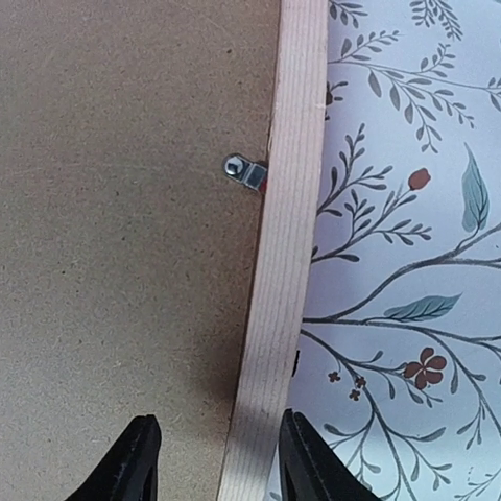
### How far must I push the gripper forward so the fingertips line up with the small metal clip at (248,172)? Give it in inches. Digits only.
2.1

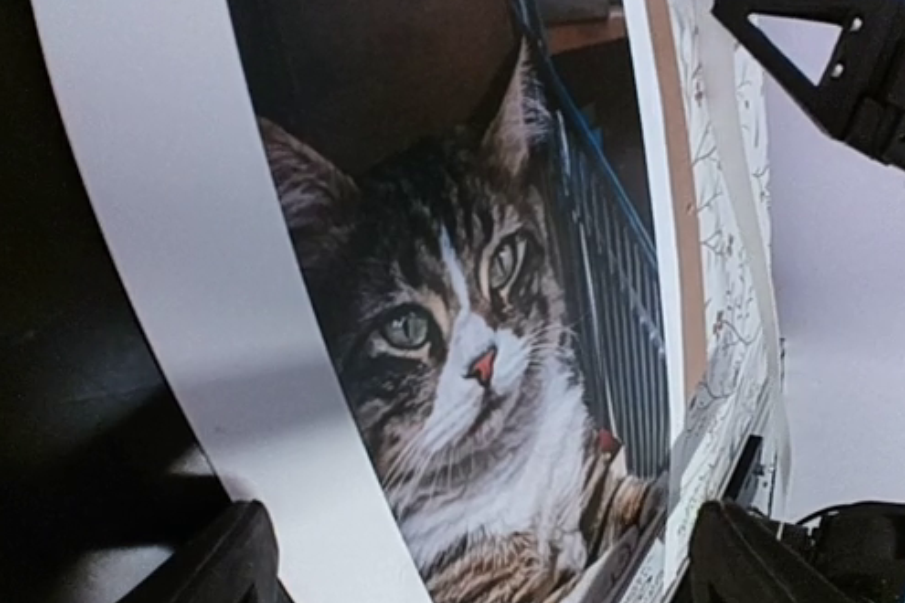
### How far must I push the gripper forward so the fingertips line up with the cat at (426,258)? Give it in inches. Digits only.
2.0

